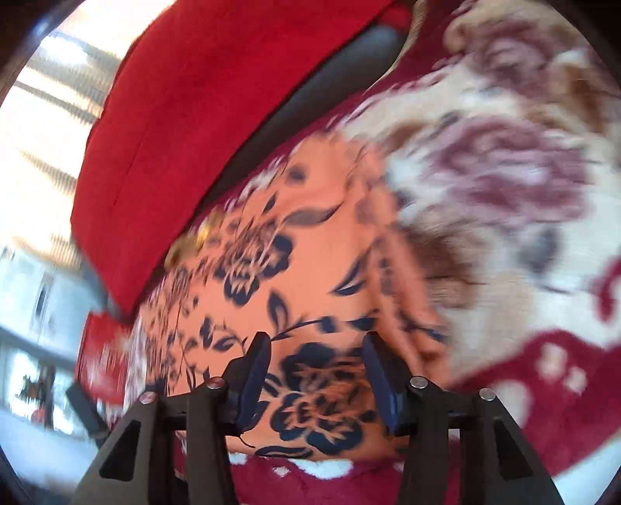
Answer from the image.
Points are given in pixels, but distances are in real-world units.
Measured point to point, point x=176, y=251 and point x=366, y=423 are 34.5 centimetres apart.
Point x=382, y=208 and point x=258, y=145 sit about 33.7 centimetres from each other.
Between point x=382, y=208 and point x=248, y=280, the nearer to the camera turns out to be point x=382, y=208.
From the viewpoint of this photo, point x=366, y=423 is 9.1 centimetres away.
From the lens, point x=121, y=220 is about 48.3 centimetres away.
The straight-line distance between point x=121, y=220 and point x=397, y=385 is 71.6 centimetres.
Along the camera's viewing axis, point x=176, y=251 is 32.2 centimetres out.
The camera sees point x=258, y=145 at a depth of 37.7 centimetres.
